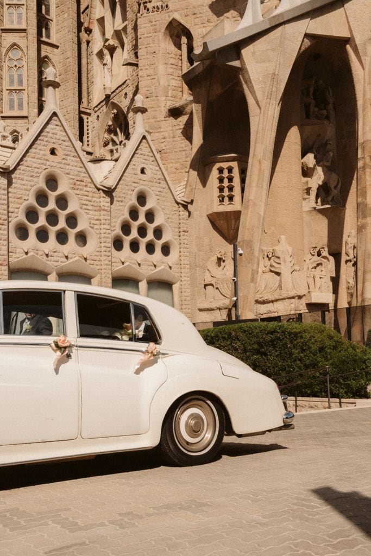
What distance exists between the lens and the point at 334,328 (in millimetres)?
19125

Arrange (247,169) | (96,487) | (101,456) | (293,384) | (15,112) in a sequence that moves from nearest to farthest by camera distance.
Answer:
(96,487), (101,456), (293,384), (247,169), (15,112)

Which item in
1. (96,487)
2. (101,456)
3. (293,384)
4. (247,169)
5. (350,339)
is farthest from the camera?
(247,169)

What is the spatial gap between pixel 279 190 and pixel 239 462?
61.7ft

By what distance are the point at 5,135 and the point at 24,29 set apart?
40.8 feet

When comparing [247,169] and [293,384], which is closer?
[293,384]

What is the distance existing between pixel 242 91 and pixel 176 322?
67.4 feet

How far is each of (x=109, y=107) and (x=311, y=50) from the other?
32.9 ft

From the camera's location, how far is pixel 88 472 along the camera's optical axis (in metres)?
6.20

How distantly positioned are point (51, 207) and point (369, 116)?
35.6 feet

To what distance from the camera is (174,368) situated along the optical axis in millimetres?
6203

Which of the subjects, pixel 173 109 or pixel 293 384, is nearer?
pixel 293 384

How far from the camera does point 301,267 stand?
79.0 ft

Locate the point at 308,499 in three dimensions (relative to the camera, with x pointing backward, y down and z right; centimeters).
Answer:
(-455, 147, 82)

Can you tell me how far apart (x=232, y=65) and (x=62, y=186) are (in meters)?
7.08

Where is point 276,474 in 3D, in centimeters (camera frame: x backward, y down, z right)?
(-554, 159, 73)

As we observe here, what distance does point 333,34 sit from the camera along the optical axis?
23.1 m

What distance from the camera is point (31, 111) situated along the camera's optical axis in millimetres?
32594

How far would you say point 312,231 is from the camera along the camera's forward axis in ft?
82.6

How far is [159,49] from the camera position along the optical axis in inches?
1077

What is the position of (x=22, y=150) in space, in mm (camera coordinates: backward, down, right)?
(-21219, -3945, -5026)

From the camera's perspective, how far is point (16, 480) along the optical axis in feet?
19.5
